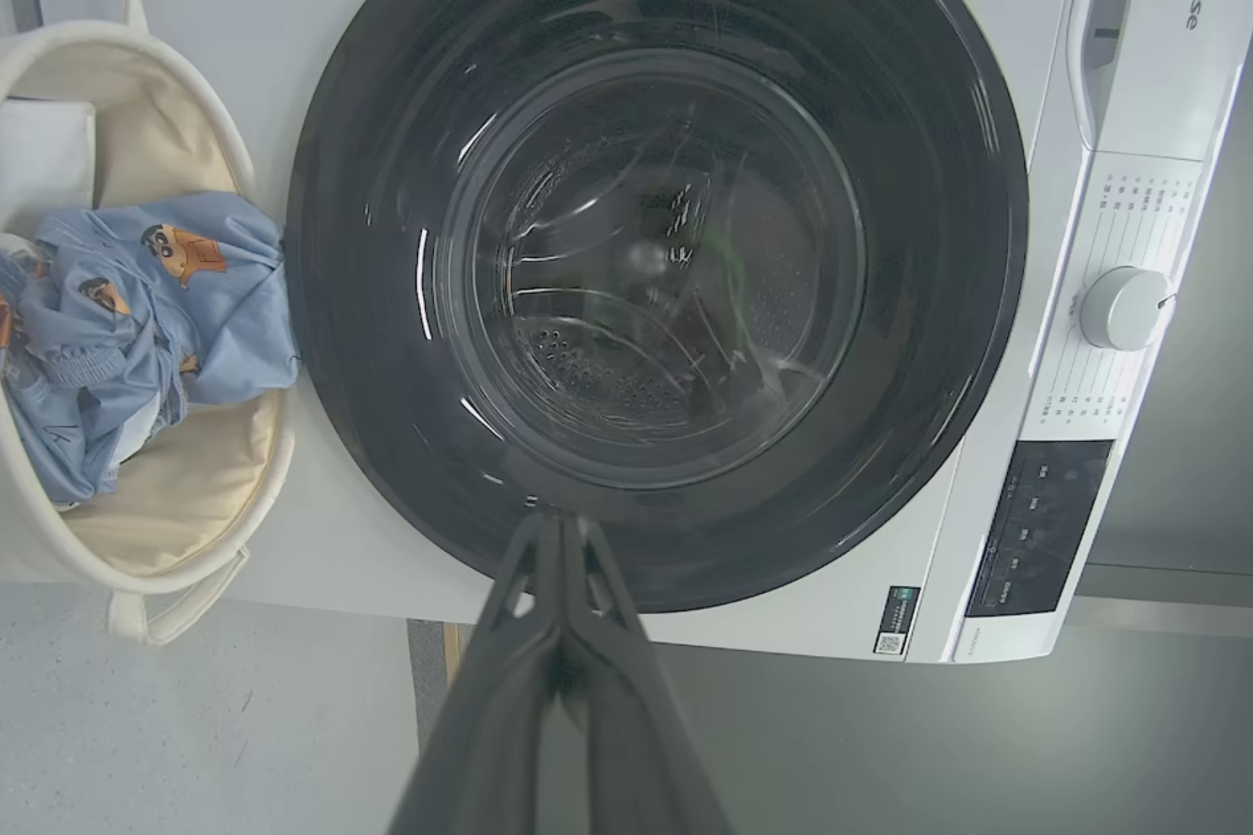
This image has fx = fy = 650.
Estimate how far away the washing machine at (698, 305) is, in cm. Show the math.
Real size ≈ 57.6 cm
Opposite edges: (288, 277), (1160, 337)
Size in pixels = √((1160 - 288)² + (337 - 277)²) = 874 px
Depth = focal length · real size / size in pixels = 650 · 57.6 / 874 = 42.8 cm
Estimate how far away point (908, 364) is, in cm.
42.1
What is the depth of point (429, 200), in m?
0.45
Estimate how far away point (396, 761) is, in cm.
140.2
